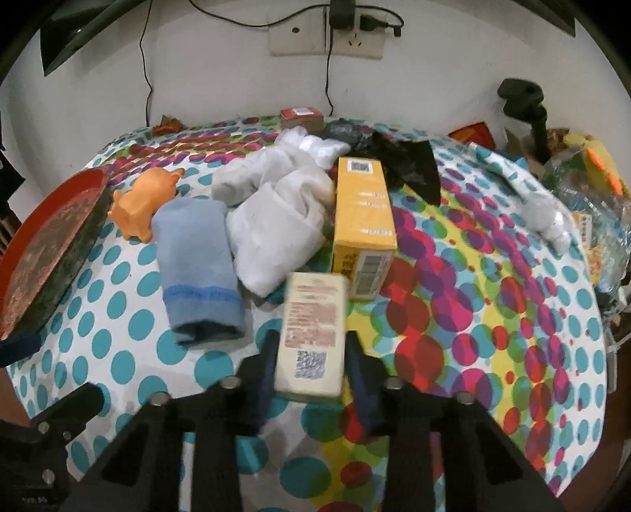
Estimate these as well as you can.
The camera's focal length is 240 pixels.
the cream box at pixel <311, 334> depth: 10.7 centimetres.
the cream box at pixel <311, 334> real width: 2.9 centimetres.
